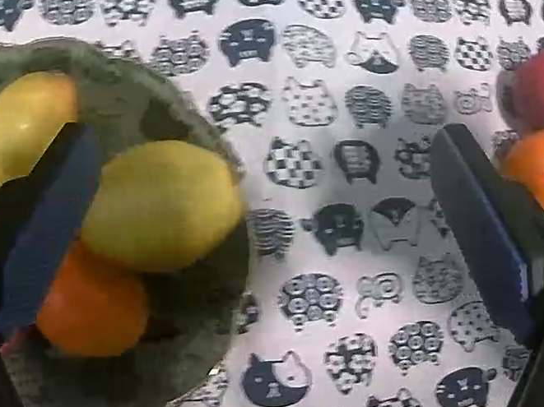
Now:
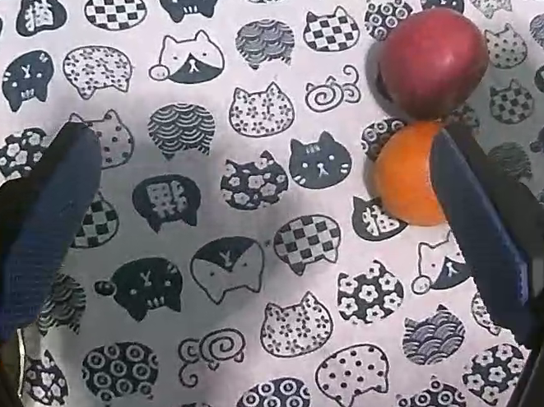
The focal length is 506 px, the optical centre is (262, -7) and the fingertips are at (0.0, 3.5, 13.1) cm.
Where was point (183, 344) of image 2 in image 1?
[361, 280]
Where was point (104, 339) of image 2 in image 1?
[302, 269]
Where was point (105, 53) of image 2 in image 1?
[315, 33]
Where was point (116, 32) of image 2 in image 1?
[321, 19]
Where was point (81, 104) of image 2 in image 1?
[295, 70]
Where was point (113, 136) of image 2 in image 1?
[320, 101]
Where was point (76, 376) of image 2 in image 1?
[271, 303]
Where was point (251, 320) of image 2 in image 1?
[408, 268]
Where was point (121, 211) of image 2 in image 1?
[324, 163]
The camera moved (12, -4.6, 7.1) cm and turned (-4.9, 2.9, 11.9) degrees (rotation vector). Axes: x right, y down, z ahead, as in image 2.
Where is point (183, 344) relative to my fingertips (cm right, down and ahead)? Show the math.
Same point in image 1: (361, 280)
Lens distortion: too large to triangulate
Depth ≈ 21.4 cm
Right of the camera ≈ -4.1 cm
Down from the camera ≈ 18.2 cm
From the fingertips = (right, down, depth) - fingertips = (-4.1, 18.2, 21.4) - (0.0, 3.5, 13.1) = (-4.1, 14.7, 8.3) cm
Is that point where the fingertips would close? no
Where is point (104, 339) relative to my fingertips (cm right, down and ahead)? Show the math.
Same point in image 1: (302, 269)
Lens distortion: too large to triangulate
Depth ≈ 20.3 cm
Right of the camera ≈ -8.0 cm
Down from the camera ≈ 17.6 cm
From the fingertips = (right, down, depth) - fingertips = (-8.0, 17.6, 20.3) - (0.0, 3.5, 13.1) = (-8.0, 14.1, 7.2) cm
Is that point where the fingertips would close? no
